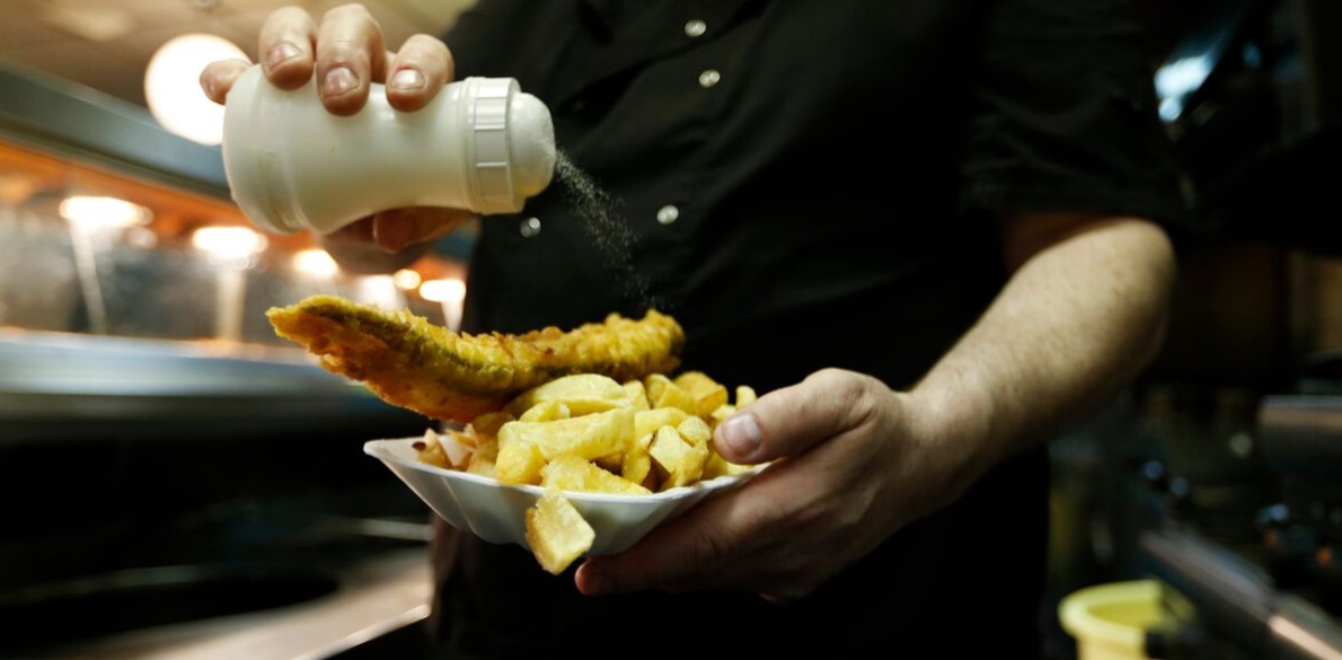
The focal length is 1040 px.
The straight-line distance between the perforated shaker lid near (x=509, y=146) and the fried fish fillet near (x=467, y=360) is 12.3 centimeters.
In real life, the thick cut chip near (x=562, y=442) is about 6.8 centimeters long.
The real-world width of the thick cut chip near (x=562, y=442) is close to 1.8 centimeters.
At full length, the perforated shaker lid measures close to 6.0 centimeters.
